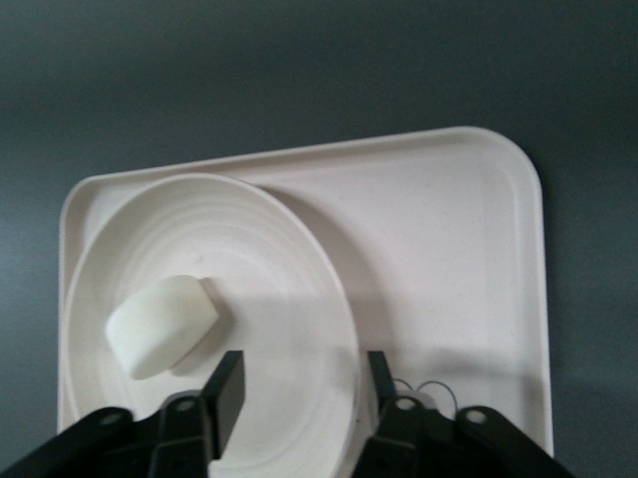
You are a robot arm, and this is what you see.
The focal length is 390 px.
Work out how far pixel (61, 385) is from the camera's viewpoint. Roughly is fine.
28 centimetres.
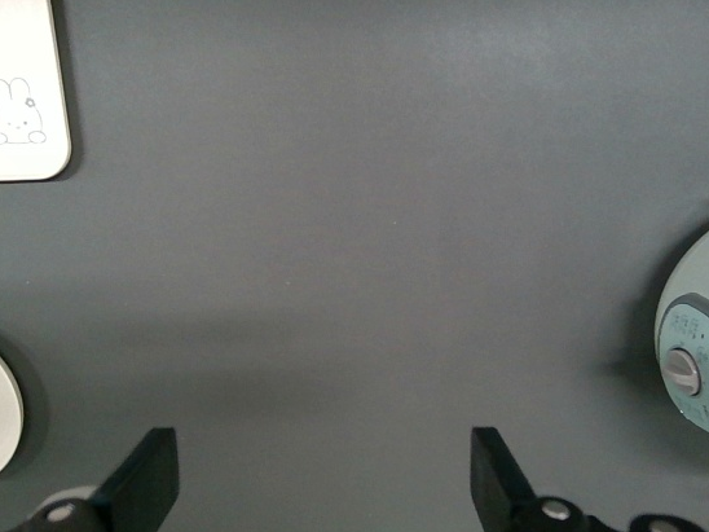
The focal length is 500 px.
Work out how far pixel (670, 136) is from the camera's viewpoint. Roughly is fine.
47 centimetres.
